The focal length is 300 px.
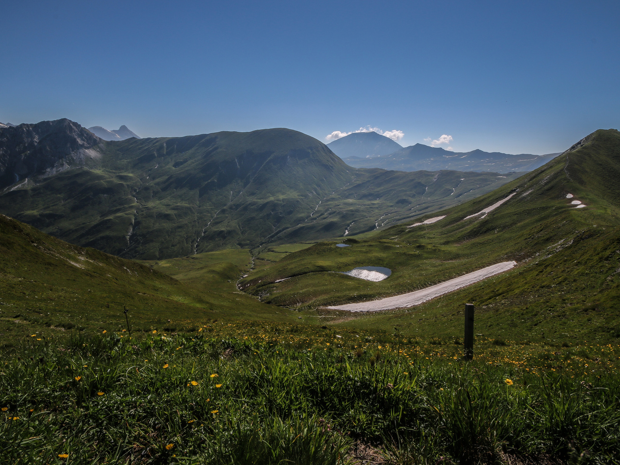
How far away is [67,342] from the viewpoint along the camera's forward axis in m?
7.71

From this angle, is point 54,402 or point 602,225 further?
point 602,225

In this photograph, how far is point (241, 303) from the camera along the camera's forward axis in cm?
6393

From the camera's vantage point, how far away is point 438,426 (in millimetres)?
4450

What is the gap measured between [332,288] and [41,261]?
183 feet

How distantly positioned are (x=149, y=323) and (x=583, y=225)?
83.6m

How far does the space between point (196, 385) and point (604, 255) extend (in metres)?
45.7

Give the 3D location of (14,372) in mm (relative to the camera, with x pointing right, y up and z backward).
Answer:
(-5180, -2465, -5238)

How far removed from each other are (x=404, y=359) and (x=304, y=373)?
353cm

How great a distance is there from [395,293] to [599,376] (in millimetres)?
62718

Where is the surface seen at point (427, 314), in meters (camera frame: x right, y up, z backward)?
(17.79, -12.57, -45.11)

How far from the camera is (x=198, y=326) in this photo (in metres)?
19.8

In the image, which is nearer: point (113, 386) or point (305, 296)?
point (113, 386)

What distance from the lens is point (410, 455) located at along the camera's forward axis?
154 inches

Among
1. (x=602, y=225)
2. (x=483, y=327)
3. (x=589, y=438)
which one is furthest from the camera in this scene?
(x=602, y=225)

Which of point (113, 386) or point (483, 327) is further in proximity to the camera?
point (483, 327)

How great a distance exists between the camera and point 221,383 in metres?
5.27

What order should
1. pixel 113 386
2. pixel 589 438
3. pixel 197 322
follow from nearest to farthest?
pixel 589 438, pixel 113 386, pixel 197 322

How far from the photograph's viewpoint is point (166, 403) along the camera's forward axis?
185 inches

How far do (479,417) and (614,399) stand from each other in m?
3.19

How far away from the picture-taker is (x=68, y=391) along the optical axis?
4.95 metres

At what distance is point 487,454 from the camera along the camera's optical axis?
408 cm

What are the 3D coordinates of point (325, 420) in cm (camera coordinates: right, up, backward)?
(24, -297, -470)
